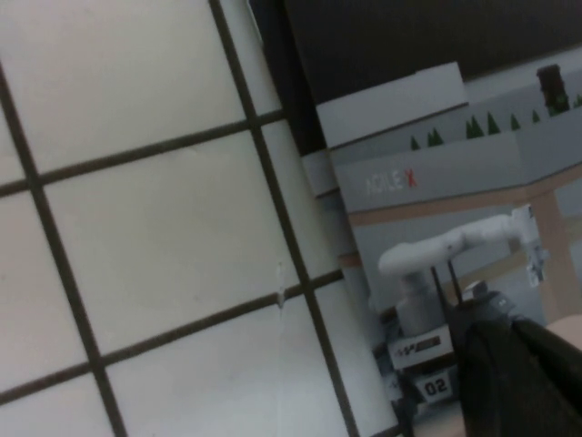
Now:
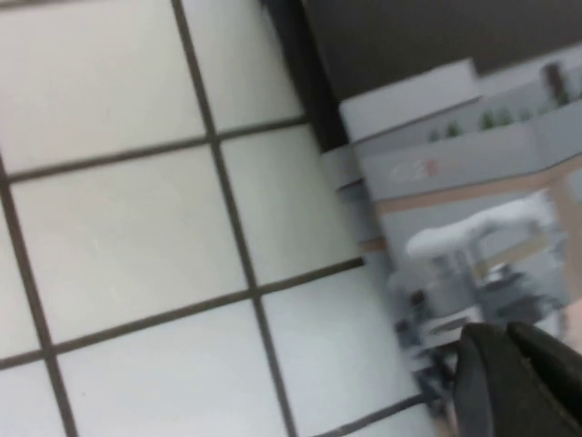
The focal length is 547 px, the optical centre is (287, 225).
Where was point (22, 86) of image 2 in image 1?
out of view
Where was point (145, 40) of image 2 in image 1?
out of view
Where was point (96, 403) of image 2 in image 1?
out of view
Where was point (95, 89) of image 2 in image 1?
out of view
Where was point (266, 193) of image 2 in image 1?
[151, 225]
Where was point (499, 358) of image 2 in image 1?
on the gripper
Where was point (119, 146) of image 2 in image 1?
out of view
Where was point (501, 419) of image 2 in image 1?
on the gripper
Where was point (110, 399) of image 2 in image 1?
out of view
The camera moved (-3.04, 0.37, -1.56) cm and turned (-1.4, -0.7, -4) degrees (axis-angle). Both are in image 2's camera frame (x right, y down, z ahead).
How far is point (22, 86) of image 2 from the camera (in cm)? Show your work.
In image 1: out of view, so can't triangulate
Depth by eye ≈ 15.6 cm
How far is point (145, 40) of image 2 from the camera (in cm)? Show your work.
In image 1: out of view, so can't triangulate
Depth by eye ≈ 16.5 cm
